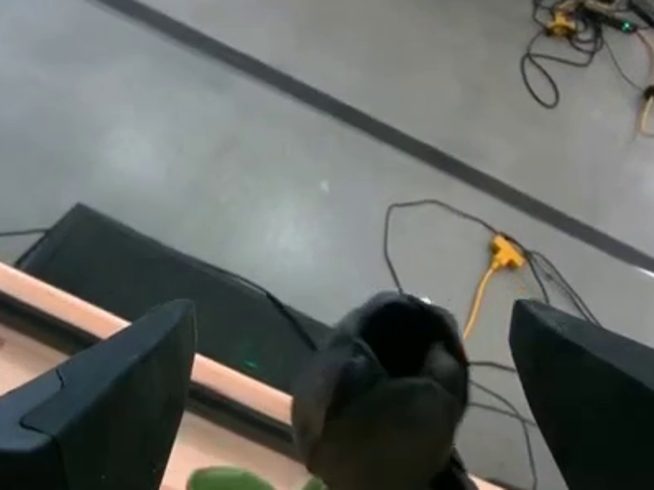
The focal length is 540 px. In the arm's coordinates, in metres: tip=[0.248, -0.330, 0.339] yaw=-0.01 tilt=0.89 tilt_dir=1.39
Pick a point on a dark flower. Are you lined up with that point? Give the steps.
Dark flower: at (385, 387)
Where the gripper would land, going straight down: (368, 328)
Gap right in the image ≈ -0.002 m
Gap up in the image ≈ -0.016 m
Image right, in the arm's axes = (cos(yaw), sin(yaw)) = (cos(-0.01), sin(-0.01)) = (1.000, -0.010)
Image up, in the arm's axes = (-sin(yaw), cos(yaw)) = (0.010, 1.000)
Move = gap right × image right + gap up × image up = -0.002 × (1.000, -0.010) + (-0.016) × (0.010, 1.000) = (-0.002, -0.016) m
Goal = tip + move = (0.248, -0.330) + (-0.002, -0.016) = (0.246, -0.346) m
Distance to move = √((-0.002)² + (-0.016)²) = 0.016 m
Lined up (within 0.02 m)? 0.016 < 0.02, so yes
